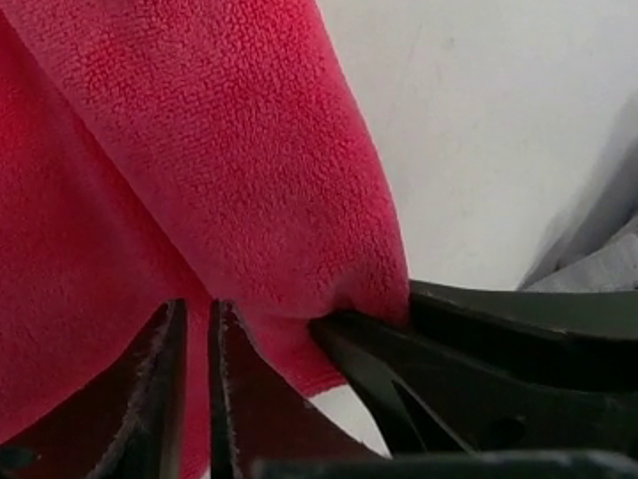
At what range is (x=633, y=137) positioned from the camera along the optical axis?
1.392 feet

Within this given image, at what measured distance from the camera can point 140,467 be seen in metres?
0.066

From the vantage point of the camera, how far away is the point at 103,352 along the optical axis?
170mm

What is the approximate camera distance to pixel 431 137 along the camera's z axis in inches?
10.96

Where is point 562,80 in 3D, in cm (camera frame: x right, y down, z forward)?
(11.9, -7.9, 35.1)

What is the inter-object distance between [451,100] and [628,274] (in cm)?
13.5

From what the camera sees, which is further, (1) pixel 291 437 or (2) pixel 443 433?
(2) pixel 443 433

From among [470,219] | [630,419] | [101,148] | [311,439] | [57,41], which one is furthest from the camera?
[470,219]

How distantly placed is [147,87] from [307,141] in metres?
0.034

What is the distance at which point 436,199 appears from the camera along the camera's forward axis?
0.942 ft

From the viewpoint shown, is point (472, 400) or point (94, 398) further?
point (472, 400)

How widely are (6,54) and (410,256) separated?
0.595 feet

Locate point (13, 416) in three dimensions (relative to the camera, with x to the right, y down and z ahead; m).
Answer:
(-0.071, 0.041, 0.157)

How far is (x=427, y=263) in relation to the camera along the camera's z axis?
0.951 feet

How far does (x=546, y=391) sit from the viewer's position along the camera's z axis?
124 millimetres

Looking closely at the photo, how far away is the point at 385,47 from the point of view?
0.818 ft

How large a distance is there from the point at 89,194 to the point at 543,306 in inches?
4.03

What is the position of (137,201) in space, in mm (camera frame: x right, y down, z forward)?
(-43, -9, 160)

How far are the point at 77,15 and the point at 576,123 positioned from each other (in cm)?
30.1

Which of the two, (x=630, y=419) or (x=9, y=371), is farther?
(x=9, y=371)

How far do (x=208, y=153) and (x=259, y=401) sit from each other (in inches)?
2.59

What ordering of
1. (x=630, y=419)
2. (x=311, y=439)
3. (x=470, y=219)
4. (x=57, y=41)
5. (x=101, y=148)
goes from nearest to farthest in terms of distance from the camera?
(x=311, y=439) → (x=630, y=419) → (x=57, y=41) → (x=101, y=148) → (x=470, y=219)

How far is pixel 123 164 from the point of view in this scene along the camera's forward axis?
0.469 feet
